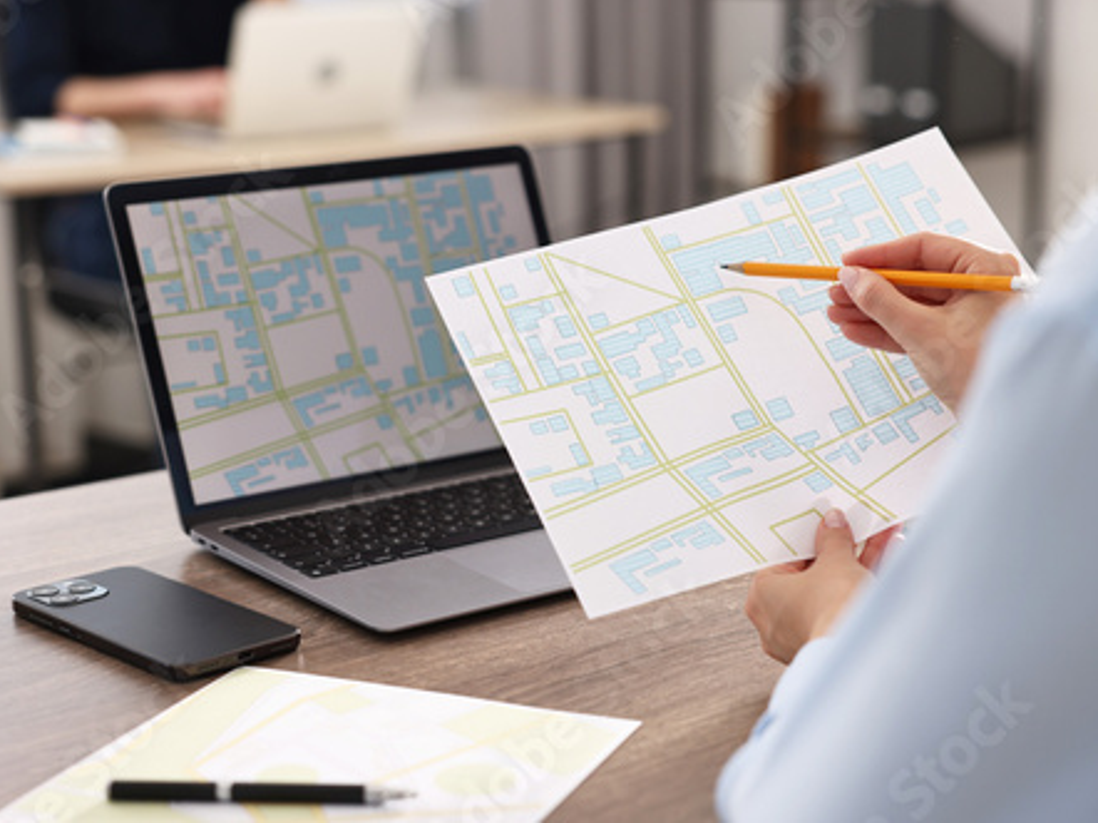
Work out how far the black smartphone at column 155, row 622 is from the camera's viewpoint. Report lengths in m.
Roughly 1.353 metres.
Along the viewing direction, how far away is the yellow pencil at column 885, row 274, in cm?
Roughly 131.3 centimetres.
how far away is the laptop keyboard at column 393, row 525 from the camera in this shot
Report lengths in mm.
Roughly 1489 millimetres.
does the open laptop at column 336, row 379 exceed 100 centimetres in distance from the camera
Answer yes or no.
Yes.
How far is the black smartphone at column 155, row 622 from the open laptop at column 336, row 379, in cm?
Roughly 25.9 centimetres.
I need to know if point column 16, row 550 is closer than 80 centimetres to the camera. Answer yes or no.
No.
